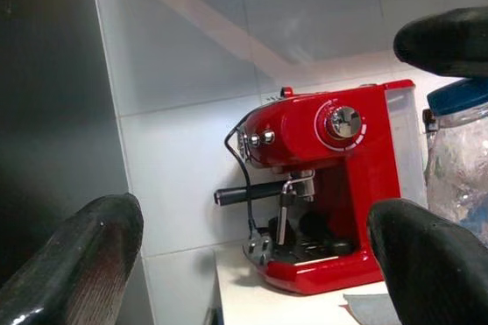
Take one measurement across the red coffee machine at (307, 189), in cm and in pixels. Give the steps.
Real span: about 27.4 cm
Edges: (295, 292), (319, 92)
Span in the image = sqrt((319 - 295)^2 + (292 - 92)^2) = 201 px
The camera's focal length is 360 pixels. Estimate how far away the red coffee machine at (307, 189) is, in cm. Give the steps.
Distance from the camera = focal length * real span / span in the image = 360 * 27.4 / 201 = 49.1 cm
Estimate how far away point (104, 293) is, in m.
0.074
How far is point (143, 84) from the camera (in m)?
0.679
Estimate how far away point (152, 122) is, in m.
0.681
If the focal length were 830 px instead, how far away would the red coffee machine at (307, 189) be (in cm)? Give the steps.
Distance from the camera = focal length * real span / span in the image = 830 * 27.4 / 201 = 113.1 cm
